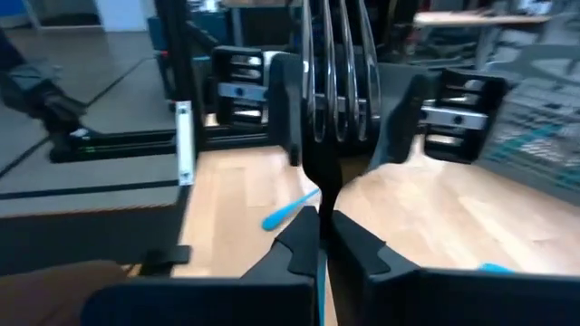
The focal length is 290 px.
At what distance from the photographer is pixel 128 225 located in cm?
41.7

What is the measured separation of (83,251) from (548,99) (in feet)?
2.42

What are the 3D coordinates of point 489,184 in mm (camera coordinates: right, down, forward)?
(333, 33, 493)

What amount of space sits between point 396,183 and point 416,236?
0.399 ft

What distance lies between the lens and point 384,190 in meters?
0.48

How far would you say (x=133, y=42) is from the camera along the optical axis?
4.53 m

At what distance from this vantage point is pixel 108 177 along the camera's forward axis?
1.79m

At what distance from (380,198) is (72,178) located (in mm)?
1975

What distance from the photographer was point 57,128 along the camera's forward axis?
527 mm

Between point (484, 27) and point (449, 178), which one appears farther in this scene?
point (484, 27)

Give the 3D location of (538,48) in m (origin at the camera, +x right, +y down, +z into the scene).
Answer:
(0.402, -0.190, 0.476)

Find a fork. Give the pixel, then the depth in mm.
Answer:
(322, 161), 94 mm

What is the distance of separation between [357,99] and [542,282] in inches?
2.57

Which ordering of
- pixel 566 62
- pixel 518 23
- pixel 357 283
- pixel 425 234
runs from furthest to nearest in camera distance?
pixel 518 23
pixel 566 62
pixel 425 234
pixel 357 283

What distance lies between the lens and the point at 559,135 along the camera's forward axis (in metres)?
0.43

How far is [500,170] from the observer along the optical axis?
50.8 cm

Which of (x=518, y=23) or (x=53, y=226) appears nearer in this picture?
(x=53, y=226)

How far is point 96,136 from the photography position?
57.7 centimetres
